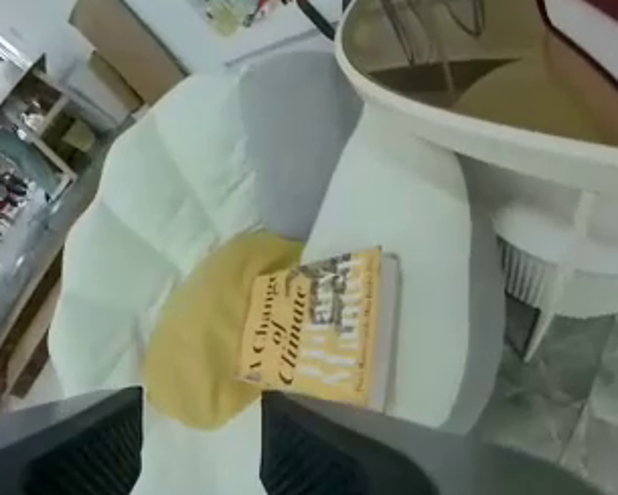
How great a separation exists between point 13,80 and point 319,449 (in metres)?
2.646

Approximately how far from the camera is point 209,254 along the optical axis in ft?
2.068

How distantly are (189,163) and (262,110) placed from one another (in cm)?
20.2

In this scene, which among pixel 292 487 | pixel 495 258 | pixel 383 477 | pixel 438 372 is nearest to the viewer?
pixel 383 477

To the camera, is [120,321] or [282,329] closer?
[282,329]

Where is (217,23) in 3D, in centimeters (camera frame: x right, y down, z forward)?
(-27.6, -81.1, 92.4)

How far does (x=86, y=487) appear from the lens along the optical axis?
51 mm

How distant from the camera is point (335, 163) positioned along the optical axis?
44.5 cm

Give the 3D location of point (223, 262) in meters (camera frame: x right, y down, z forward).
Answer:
(-0.160, 0.029, 0.569)

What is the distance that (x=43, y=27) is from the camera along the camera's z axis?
1295 millimetres

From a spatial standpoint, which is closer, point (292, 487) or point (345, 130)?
point (292, 487)

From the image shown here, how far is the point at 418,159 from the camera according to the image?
34.8 centimetres

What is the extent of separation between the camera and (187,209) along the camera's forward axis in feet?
2.066

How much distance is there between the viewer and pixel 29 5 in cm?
109.4

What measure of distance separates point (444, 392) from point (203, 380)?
1.132ft

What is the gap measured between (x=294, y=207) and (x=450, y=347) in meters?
0.319

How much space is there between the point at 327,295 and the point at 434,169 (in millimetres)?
178

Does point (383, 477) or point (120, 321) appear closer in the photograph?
point (383, 477)

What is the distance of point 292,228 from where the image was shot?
0.527 metres

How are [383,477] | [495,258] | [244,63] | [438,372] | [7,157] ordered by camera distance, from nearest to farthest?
1. [383,477]
2. [438,372]
3. [495,258]
4. [244,63]
5. [7,157]

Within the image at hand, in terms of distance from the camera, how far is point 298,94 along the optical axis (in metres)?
0.463

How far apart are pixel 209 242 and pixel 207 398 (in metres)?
0.340

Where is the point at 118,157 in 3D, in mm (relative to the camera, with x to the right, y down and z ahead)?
(-440, -222, 613)
